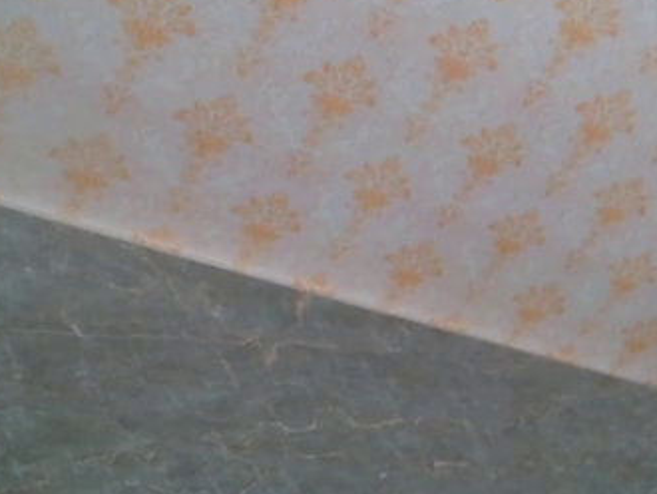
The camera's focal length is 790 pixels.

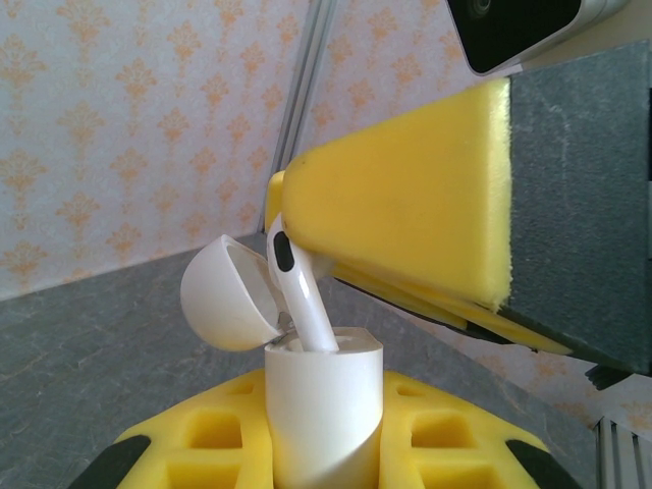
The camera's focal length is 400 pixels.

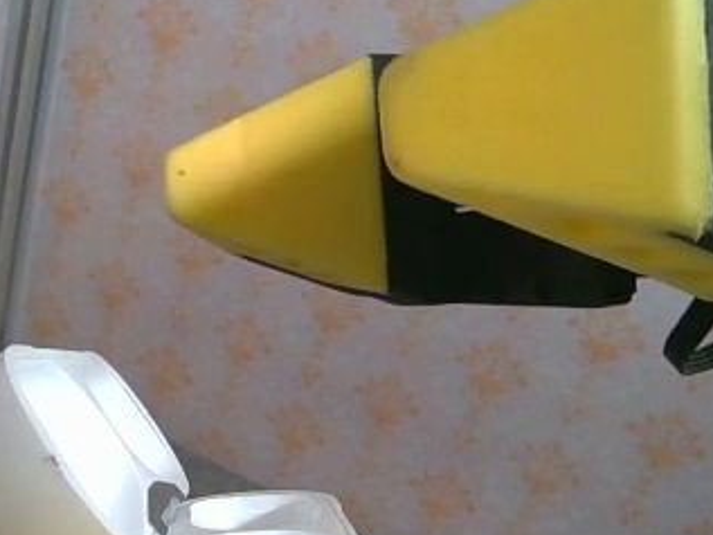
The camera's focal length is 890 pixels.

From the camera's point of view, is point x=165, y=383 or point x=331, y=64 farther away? Point x=165, y=383 is more distant.
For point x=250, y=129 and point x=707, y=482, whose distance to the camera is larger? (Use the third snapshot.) It's point x=707, y=482.
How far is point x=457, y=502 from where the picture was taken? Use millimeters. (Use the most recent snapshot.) It's 758 millimetres away.
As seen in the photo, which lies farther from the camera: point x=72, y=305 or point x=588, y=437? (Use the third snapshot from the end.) That's point x=588, y=437.
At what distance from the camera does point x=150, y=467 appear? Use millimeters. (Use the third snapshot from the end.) About 439 millimetres.
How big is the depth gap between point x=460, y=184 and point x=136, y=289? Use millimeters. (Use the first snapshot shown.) by 100 millimetres
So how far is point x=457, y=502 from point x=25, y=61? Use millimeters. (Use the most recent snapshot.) Somewhere around 547 millimetres.
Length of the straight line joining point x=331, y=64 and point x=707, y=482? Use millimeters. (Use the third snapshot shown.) 434 millimetres
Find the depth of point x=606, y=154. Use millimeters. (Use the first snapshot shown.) It's roughly 653 millimetres from the lens.
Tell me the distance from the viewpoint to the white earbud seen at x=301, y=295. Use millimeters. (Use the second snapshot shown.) Close to 70 millimetres.
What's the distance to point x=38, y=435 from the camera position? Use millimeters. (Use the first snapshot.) I'd estimate 417 millimetres.
